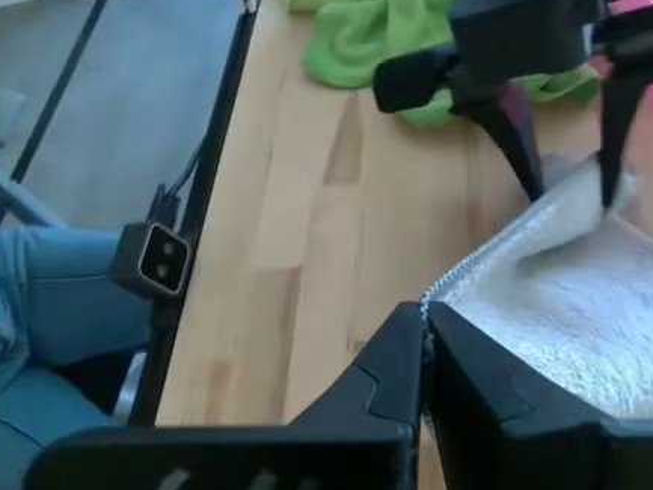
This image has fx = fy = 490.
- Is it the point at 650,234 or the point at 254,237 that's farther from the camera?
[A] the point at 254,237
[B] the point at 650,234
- A
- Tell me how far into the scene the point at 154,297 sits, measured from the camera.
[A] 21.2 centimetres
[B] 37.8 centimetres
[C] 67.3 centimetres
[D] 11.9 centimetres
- B
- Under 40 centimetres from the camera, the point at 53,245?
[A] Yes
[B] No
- B
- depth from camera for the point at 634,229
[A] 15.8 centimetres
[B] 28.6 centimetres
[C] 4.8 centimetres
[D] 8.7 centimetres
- B
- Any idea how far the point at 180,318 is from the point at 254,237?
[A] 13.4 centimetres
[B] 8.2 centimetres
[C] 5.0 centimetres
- B
